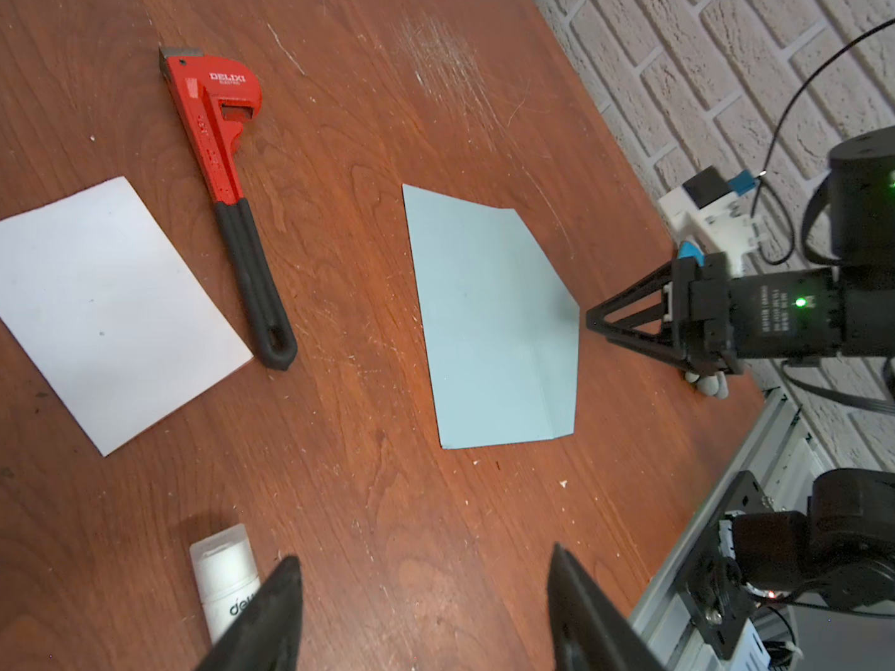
Question: If paper is unrolled rightward across the image from beyond both, which of the letter or the envelope vanishes under it second?
Answer: the envelope

Question: If the arm adds an item to the left end of the row formed by the envelope and the letter, which one does it go next to, the letter or the envelope?
Answer: the letter

Question: If a sensor reports each object's distance from the lens in meters, which reading would be higher, the envelope or the letter?
Answer: the envelope

Question: A rangefinder aimed at the envelope accidentally measured the letter instead. Is the resulting reading for the envelope too low or too high?
Answer: too low

